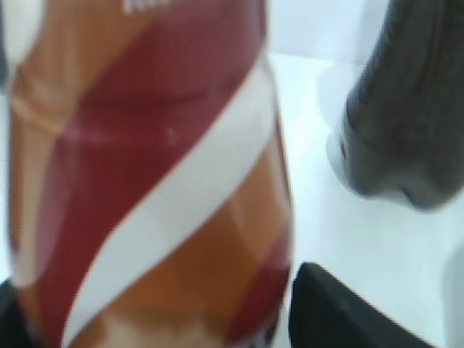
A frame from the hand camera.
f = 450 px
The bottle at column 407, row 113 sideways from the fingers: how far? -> My estimate is 8.4 centimetres right.
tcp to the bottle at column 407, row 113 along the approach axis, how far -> Roughly 5.7 centimetres.
